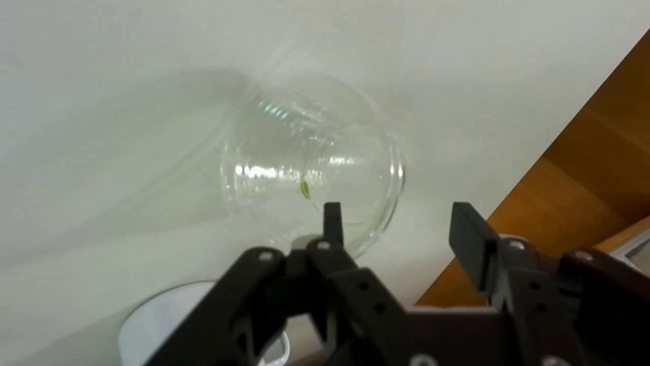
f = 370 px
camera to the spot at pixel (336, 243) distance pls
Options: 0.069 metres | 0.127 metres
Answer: 0.127 metres
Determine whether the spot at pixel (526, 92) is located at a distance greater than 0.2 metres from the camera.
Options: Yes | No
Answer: Yes
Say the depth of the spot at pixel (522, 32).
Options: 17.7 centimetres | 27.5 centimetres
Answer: 27.5 centimetres
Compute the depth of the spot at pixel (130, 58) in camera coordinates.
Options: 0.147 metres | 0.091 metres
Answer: 0.147 metres
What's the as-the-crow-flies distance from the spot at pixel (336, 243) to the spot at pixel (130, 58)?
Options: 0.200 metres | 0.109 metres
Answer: 0.109 metres
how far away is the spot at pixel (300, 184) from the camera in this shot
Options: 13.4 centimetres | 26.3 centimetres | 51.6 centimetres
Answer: 26.3 centimetres
